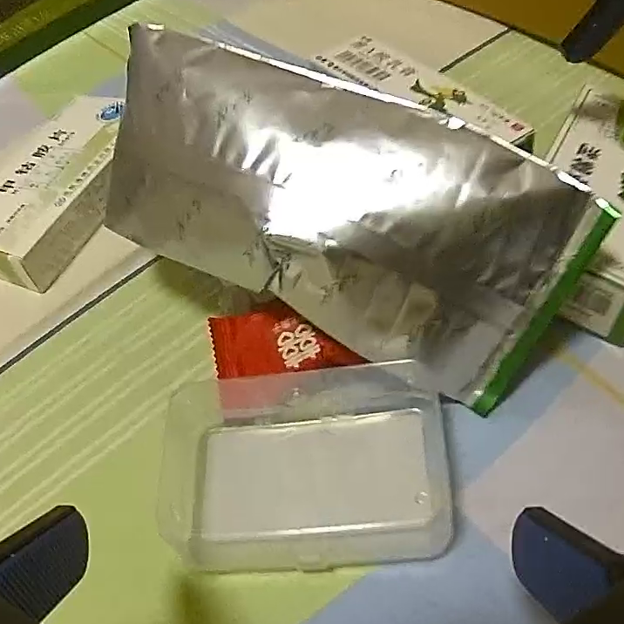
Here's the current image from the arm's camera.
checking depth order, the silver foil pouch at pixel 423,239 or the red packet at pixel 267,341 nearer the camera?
silver foil pouch

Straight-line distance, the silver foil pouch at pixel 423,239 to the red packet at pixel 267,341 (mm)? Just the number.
69

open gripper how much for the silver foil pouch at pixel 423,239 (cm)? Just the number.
7.6

